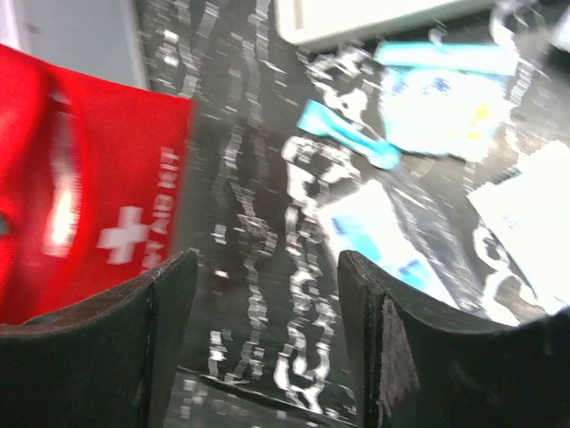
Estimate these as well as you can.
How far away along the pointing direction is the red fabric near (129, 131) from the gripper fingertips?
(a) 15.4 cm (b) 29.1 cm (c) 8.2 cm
c
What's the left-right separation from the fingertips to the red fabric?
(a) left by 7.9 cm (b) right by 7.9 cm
a
